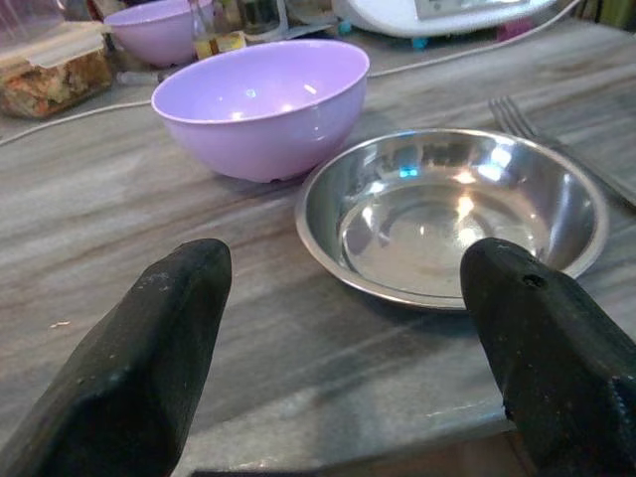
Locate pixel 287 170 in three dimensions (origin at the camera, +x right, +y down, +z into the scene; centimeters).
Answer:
(-1.9, -4.2, 24.7)

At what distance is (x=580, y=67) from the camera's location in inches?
14.15

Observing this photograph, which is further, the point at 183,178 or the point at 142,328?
the point at 183,178

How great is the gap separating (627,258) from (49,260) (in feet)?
1.04

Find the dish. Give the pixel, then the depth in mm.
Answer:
[451, 214], 222 mm

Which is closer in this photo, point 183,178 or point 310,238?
point 310,238

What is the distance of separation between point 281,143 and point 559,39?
0.37 meters

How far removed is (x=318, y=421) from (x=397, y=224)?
0.11 metres

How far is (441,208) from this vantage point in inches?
8.92

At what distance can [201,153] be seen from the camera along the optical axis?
23.9 centimetres

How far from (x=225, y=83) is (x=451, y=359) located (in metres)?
0.25

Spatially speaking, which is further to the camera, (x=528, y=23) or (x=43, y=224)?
(x=528, y=23)

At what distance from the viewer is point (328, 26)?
52.2 centimetres

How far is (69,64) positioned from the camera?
1.426ft

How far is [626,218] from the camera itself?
0.20 meters

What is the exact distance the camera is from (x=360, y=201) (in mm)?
231

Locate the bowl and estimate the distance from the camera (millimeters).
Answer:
(260,105), 311 millimeters

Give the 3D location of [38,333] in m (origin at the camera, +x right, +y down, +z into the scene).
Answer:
(-0.141, 0.048, 0.202)

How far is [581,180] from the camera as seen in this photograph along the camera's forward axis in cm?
18.8
